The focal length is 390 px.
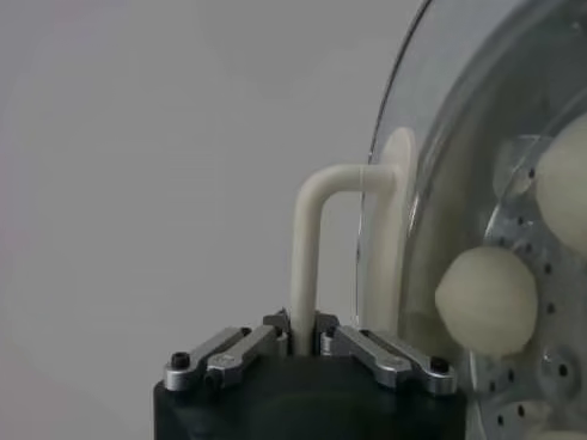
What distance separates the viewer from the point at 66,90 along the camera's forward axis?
478mm

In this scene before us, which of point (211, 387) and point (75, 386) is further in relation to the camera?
point (75, 386)

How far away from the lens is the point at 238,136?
1.635 feet

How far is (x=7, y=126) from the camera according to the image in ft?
1.561

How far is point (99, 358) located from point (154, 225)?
198 mm

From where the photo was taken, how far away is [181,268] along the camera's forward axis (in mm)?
518

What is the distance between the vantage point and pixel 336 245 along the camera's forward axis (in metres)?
0.529

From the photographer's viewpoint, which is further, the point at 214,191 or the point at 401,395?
the point at 214,191

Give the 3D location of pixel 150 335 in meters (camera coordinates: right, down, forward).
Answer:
(-0.195, 0.156, 0.526)

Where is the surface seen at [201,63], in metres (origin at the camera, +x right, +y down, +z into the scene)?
(-0.115, -0.193, 0.484)

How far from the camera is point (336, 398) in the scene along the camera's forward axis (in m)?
0.139

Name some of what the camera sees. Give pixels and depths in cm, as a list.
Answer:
- perforated tray [569, 348]: 23.4 cm

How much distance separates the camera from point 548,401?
245 millimetres

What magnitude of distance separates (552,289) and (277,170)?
1.099 feet

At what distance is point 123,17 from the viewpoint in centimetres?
47.3

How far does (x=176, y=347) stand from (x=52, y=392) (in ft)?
0.592

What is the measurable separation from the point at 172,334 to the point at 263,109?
1.055ft
